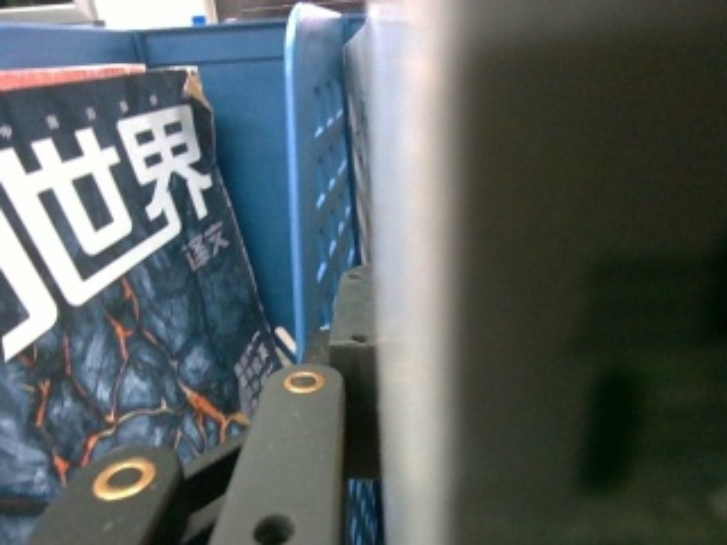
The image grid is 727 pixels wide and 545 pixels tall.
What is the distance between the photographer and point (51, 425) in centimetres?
11.4

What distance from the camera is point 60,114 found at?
0.431ft

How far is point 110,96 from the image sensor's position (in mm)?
149

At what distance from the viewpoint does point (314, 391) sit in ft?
0.264

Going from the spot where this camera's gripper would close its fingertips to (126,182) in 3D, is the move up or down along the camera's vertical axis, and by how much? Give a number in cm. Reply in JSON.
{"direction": "up", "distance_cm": 3.4}

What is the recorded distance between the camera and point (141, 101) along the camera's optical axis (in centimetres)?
16.1

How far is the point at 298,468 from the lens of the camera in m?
0.065

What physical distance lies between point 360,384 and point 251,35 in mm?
156

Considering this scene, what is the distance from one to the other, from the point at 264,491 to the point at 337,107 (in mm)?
123

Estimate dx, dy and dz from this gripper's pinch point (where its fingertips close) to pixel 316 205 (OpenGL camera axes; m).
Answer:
(-0.026, 0.025, -0.022)

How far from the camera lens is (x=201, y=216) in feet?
0.611

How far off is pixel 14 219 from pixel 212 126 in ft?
0.289

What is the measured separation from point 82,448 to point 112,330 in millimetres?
31

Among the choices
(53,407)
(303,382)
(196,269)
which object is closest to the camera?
(303,382)

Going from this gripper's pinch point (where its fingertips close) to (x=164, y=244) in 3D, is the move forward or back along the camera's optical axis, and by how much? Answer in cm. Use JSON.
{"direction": "forward", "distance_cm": 5.4}

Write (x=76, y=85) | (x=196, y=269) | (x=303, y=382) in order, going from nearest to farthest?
(x=303, y=382), (x=76, y=85), (x=196, y=269)

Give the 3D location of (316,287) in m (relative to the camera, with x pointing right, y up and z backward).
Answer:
(-0.012, -0.004, -0.128)

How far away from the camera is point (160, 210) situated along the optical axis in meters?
0.165

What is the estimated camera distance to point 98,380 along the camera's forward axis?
0.426 ft

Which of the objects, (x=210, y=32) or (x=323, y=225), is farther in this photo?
(x=210, y=32)

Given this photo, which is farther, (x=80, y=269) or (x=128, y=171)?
(x=128, y=171)

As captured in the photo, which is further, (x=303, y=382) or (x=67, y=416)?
(x=67, y=416)

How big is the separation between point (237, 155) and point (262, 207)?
2.4cm

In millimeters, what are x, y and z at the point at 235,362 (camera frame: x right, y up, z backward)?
(-50, -35, -196)

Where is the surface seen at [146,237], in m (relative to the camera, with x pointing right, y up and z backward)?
(-0.068, 0.011, -0.157)

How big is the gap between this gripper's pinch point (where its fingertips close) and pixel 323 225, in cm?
4.2

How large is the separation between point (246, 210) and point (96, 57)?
75 millimetres
